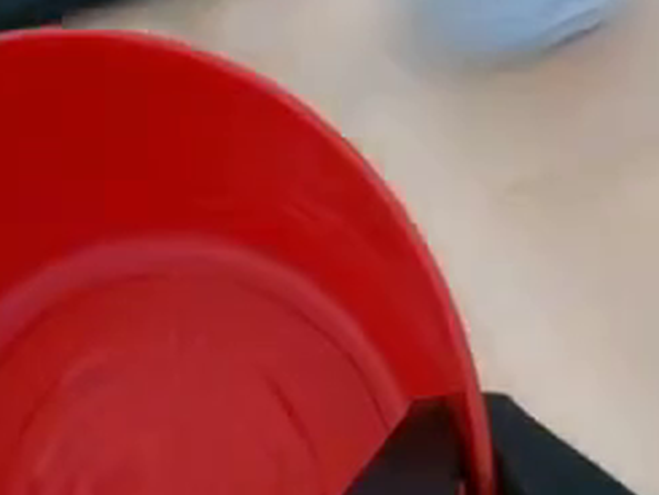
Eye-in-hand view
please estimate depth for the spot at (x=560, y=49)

around 48.4 cm

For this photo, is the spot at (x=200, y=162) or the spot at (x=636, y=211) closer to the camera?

the spot at (x=200, y=162)

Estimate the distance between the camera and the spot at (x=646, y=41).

around 47.2 cm

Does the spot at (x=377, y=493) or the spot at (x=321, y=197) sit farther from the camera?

the spot at (x=321, y=197)

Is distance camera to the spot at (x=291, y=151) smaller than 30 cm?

yes

